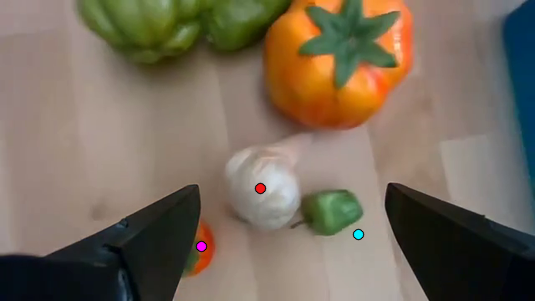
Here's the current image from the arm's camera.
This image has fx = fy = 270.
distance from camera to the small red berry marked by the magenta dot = 15.0 centimeters
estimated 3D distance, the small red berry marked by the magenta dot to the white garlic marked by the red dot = 4.9 centimeters
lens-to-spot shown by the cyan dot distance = 17.9 centimeters
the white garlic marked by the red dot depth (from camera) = 13.6 centimeters
